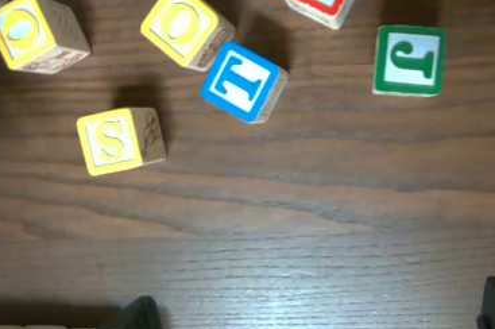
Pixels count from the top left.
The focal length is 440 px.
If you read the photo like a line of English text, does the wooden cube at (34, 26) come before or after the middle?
before
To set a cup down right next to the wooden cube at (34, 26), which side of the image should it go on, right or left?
left
